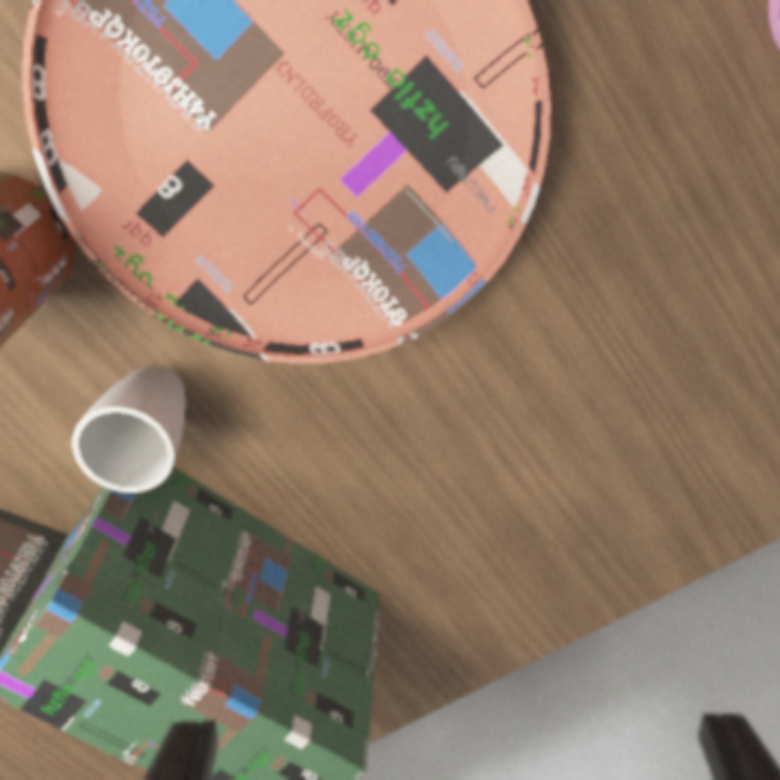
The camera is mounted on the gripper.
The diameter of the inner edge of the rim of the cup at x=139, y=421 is 0.043 meters.
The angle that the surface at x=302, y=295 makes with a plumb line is 73°.
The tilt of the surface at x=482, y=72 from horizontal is 17°.
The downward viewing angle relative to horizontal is 62°.
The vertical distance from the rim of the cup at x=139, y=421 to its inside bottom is 0.058 meters.
